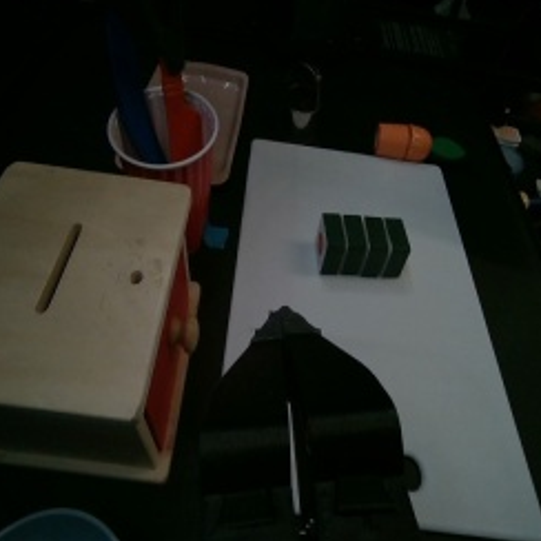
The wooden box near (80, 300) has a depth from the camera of 22.3cm.
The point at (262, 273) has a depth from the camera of 38.3cm.
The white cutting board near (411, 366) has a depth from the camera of 34.0cm.
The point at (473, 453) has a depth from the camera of 30.1cm.
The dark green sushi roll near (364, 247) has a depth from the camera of 36.2cm.
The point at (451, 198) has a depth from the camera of 47.7cm.
